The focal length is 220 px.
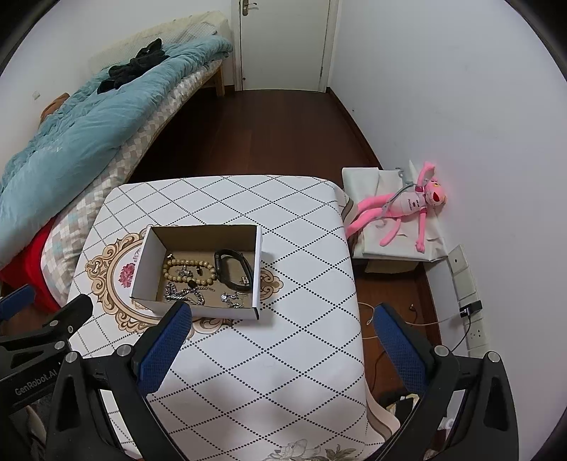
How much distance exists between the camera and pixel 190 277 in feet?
1.052

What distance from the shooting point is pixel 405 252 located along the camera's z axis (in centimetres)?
65.2

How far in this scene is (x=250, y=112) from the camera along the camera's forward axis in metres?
1.507

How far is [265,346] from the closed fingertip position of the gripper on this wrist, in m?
0.189

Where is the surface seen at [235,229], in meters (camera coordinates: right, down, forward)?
(-0.067, -0.016, 0.307)

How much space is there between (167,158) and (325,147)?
100.9cm

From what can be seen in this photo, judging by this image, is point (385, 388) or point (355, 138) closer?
point (385, 388)

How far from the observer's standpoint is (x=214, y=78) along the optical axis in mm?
1559

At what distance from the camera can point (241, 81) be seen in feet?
5.617

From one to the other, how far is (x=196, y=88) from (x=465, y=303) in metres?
1.660

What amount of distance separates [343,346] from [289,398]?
0.107m

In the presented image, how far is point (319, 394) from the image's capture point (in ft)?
0.799

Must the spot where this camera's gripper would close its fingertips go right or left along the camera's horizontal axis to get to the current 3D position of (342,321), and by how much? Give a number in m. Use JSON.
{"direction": "right", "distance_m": 0.089}

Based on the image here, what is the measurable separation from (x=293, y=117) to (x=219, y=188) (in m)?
1.365

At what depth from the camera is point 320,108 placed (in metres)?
1.625

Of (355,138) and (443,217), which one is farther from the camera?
(355,138)

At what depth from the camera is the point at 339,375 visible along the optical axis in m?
0.258

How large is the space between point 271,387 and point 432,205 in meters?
0.746

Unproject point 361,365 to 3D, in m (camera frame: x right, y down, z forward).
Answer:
(0.116, 0.182, 0.266)

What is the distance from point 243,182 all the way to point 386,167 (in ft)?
2.953

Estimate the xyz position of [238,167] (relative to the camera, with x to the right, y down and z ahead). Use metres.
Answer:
(-0.240, -0.401, 1.136)

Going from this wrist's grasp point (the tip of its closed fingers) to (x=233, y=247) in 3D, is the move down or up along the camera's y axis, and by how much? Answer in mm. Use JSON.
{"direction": "up", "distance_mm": 25}

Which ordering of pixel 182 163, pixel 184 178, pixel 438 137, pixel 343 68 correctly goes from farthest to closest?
pixel 343 68, pixel 182 163, pixel 438 137, pixel 184 178

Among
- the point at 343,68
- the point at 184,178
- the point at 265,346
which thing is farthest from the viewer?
the point at 343,68

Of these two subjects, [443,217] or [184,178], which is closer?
[184,178]

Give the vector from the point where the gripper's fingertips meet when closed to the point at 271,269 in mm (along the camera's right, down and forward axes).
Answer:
(-18, 9, 215)

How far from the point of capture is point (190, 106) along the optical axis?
1.596 m
